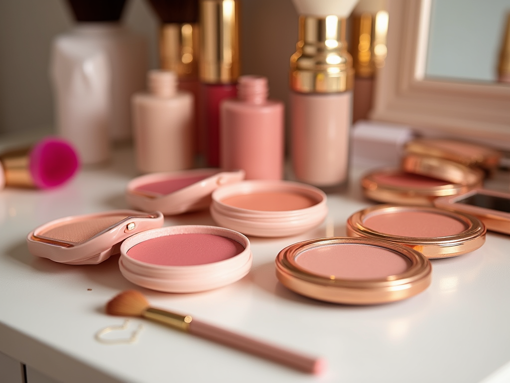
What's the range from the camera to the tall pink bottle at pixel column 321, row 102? It's 53.6 centimetres away.
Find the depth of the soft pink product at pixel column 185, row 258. Maybe 42.8 centimetres.
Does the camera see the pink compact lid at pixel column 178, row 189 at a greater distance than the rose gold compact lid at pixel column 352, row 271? yes
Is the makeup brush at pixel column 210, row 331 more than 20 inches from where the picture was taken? no
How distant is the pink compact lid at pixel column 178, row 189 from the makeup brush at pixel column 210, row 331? Best guess: 17.3 centimetres.
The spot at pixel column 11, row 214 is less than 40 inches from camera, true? yes
